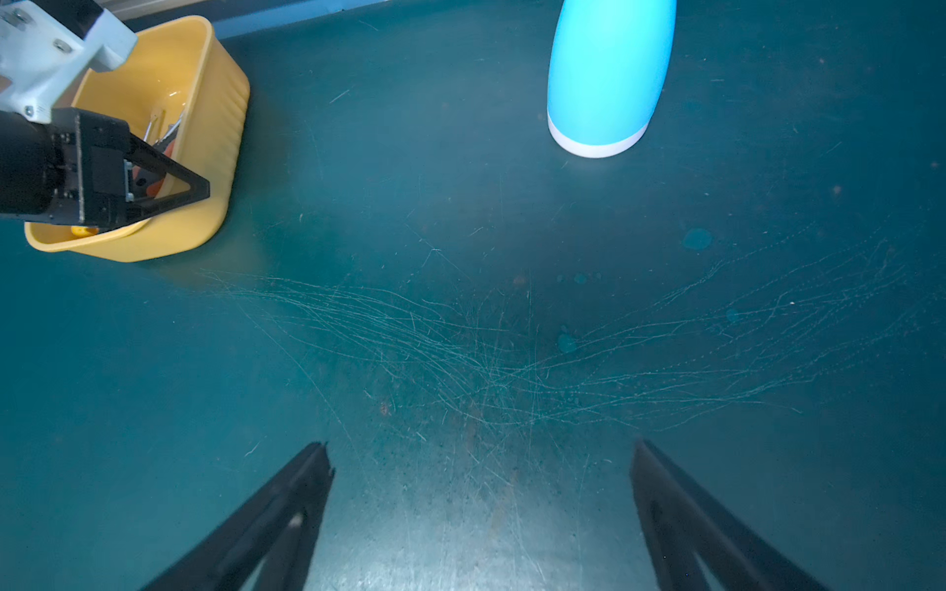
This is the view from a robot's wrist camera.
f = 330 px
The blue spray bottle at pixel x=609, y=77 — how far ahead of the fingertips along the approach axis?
18.8 centimetres

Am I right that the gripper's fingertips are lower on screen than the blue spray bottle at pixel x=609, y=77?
Yes

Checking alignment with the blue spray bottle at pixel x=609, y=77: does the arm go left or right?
Right

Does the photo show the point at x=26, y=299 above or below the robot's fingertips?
Above

